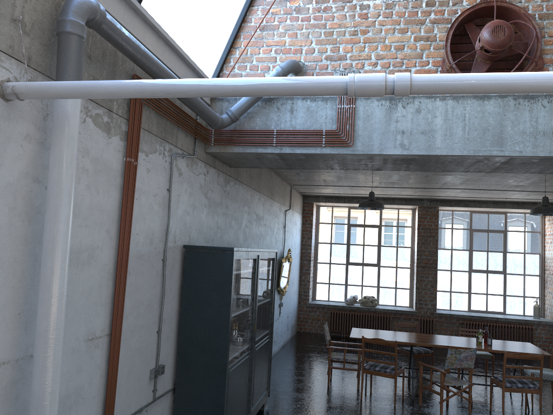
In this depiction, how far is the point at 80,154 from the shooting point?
3363mm

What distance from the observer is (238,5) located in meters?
5.76

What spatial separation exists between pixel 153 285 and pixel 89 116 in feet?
5.87

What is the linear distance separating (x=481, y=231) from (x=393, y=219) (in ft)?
8.06

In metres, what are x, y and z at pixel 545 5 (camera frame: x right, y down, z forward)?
(2.96, -2.23, 5.27)

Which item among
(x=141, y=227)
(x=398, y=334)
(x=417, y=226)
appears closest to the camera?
(x=141, y=227)

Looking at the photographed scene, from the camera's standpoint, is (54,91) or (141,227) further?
(141,227)

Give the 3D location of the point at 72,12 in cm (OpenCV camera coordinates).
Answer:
(-123, -118, 289)

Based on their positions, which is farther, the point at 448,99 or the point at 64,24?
the point at 448,99

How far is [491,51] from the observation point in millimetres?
5105

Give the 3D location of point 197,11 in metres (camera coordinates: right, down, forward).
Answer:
(-0.82, -2.03, 4.98)

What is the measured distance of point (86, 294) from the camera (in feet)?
11.4

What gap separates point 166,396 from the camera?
4946 millimetres

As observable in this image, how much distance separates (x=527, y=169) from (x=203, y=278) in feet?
13.3

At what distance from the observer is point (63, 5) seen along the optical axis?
2.91 m

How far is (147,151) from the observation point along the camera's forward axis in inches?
171

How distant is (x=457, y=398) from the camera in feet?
26.0

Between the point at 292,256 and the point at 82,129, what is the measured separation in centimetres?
936

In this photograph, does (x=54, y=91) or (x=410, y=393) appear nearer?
(x=54, y=91)

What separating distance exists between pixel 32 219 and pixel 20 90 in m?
0.78

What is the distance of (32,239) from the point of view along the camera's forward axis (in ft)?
9.58

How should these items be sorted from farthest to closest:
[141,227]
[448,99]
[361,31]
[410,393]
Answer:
[410,393] → [361,31] → [448,99] → [141,227]

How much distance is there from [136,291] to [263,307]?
2.73 m
